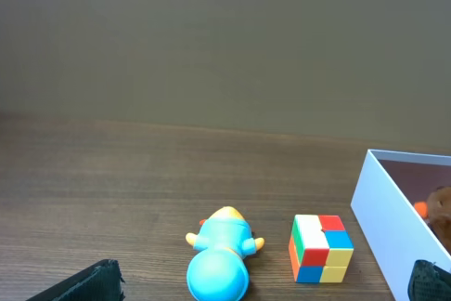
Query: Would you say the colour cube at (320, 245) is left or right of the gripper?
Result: right
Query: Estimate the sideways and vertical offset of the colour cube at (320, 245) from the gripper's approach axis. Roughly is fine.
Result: right 5cm and down 12cm
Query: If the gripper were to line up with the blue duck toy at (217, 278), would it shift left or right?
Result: left
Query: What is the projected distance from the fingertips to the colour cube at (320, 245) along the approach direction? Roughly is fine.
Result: approx. 15cm
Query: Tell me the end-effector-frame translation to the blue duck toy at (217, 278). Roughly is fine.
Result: left 4cm, down 12cm and forward 11cm
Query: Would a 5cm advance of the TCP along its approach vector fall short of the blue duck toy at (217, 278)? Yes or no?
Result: yes
